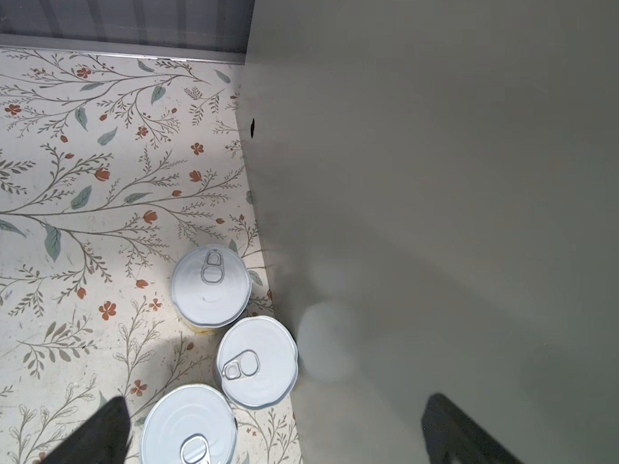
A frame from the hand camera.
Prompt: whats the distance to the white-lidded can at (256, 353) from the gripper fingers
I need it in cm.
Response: Something like 18.6 centimetres.

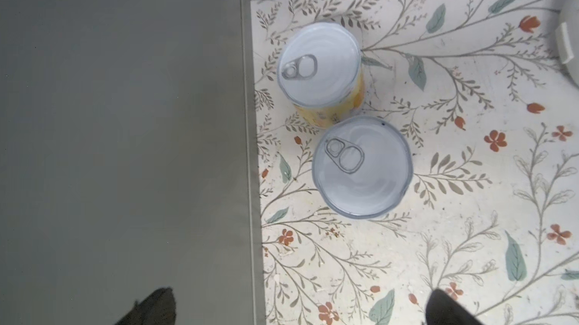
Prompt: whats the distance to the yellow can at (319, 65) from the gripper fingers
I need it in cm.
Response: Something like 18.1 centimetres.

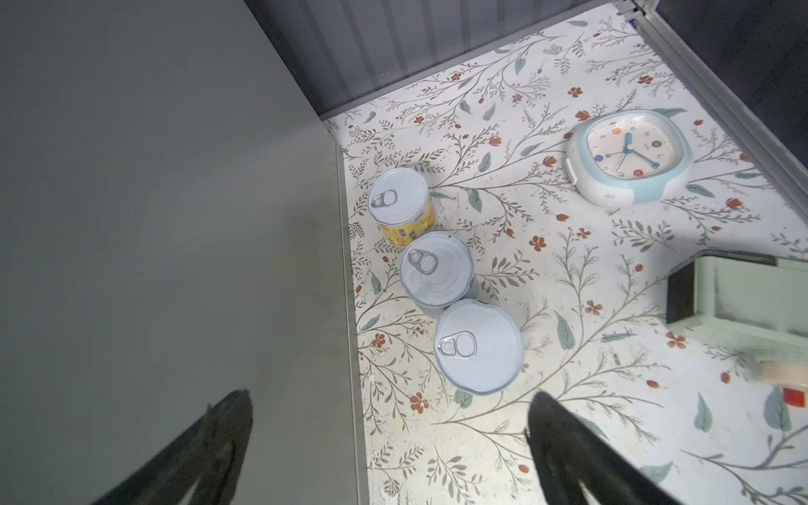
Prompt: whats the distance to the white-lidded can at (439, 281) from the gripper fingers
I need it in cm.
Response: Something like 19.0 centimetres.

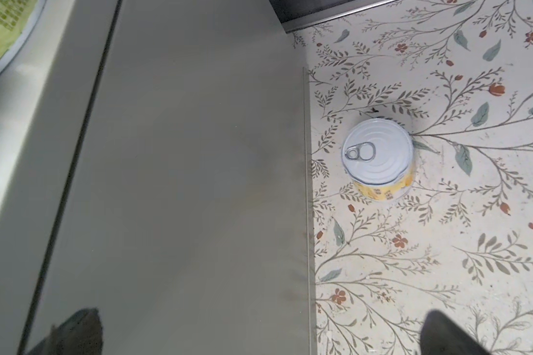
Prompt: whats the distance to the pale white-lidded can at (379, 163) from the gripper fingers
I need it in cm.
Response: Something like 29.0 centimetres.

